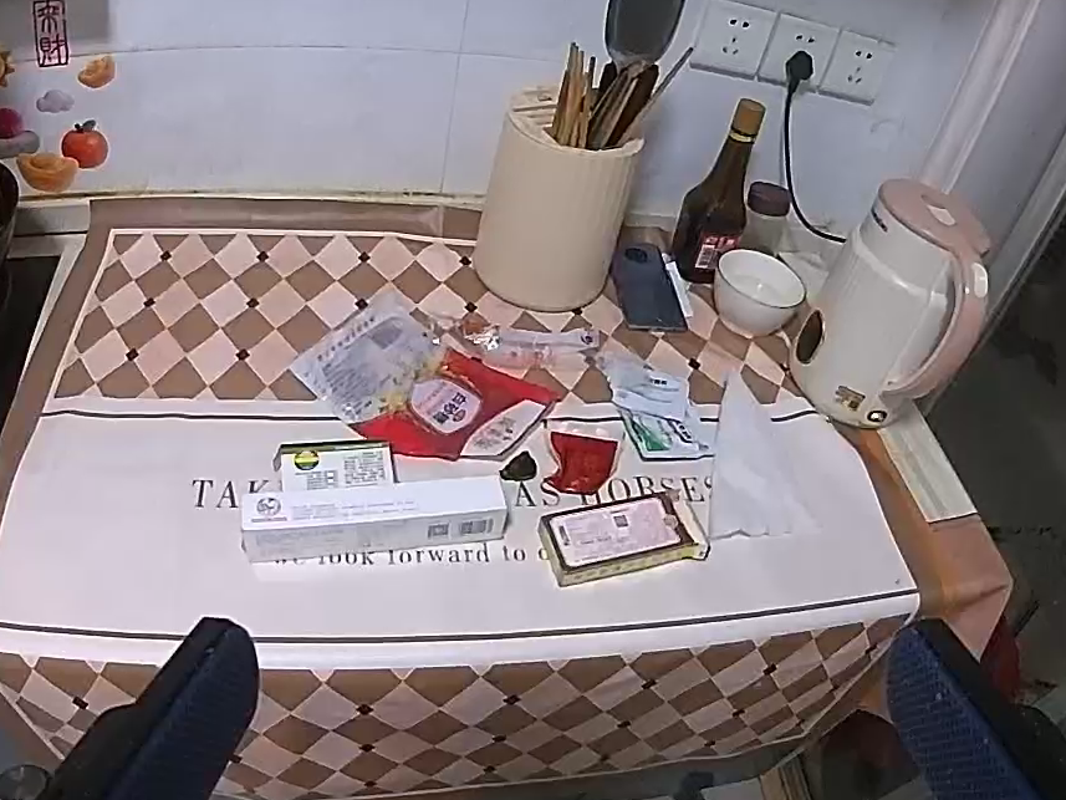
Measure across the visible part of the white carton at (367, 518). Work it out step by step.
Physical size ~ 21.1 cm
Endpoints: (242, 528), (505, 508)
Apparent size = sqrt((505 - 242)**2 + (528 - 508)**2) = 264 px
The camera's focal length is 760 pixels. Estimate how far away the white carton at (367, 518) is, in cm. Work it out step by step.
Distance from the camera = focal length * physical size / apparent size = 760 * 21.1 / 264 = 60.7 cm
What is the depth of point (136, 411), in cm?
63.4
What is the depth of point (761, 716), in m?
0.75
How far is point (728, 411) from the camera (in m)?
0.80
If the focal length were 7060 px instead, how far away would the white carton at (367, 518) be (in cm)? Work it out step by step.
Distance from the camera = focal length * physical size / apparent size = 7060 * 21.1 / 264 = 564.3 cm
